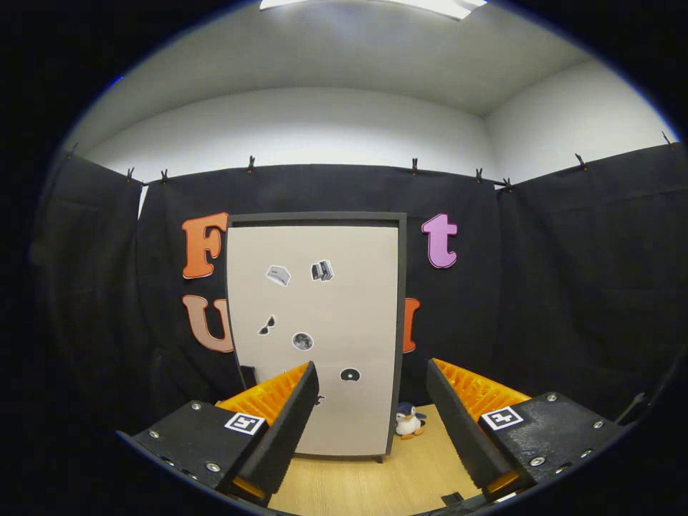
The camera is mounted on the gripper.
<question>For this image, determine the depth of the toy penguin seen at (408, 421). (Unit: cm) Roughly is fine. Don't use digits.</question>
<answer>Sixty-four centimetres</answer>
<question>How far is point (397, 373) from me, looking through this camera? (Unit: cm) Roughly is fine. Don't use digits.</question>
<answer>Thirty-seven centimetres</answer>
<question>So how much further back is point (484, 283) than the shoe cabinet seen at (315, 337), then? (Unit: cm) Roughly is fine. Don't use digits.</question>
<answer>Fifty-five centimetres</answer>
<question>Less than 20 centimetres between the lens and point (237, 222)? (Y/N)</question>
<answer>N</answer>
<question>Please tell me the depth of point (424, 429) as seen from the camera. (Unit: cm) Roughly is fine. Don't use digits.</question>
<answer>Sixty-seven centimetres</answer>
